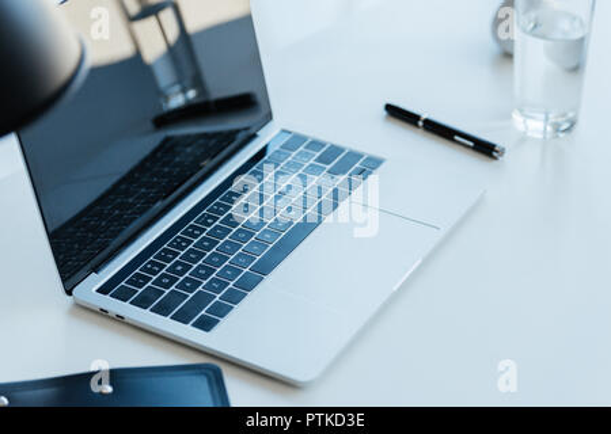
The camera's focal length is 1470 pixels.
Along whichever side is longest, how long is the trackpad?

It's 13.9 cm long.

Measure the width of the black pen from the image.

Probably around 1.0 cm.

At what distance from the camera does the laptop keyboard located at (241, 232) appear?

Somewhere near 115.0 cm.

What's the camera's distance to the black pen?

Approximately 127.0 cm.

